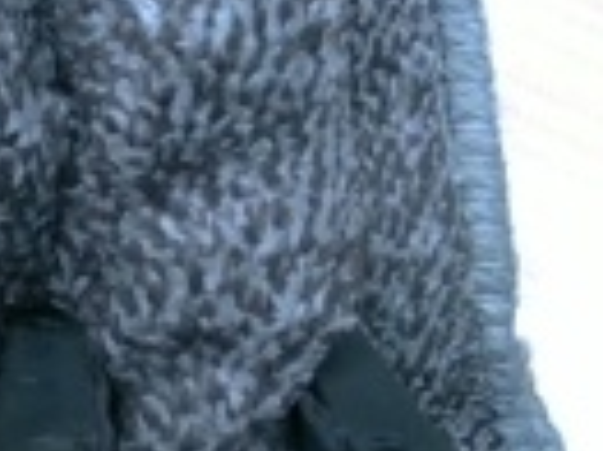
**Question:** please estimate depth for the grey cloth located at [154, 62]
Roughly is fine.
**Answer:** 9cm

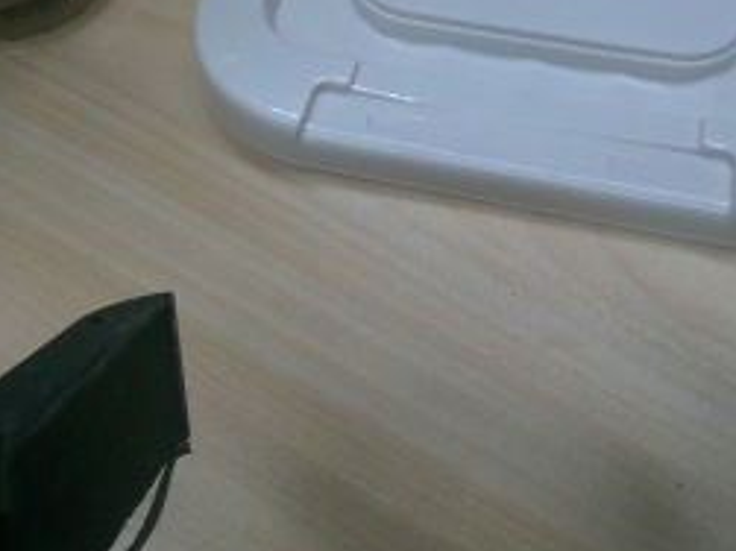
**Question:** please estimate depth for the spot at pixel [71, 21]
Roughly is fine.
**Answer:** 18cm

